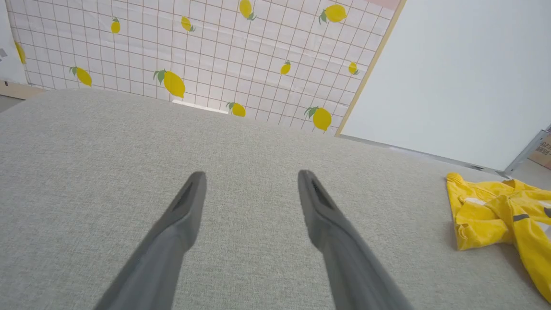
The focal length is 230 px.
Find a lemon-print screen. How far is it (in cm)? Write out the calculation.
Pixel: (205, 49)
Opposite edges: (25, 66), (369, 66)
Apparent size = 369 − 25 = 344 px
True size ≈ 125.5 cm
Distance = focal length × true size ÷ apparent size = 230 × 125.5 ÷ 344 = 83.9 cm
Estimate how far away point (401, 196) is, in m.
0.302
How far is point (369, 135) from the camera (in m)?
1.169
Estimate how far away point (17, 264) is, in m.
0.153
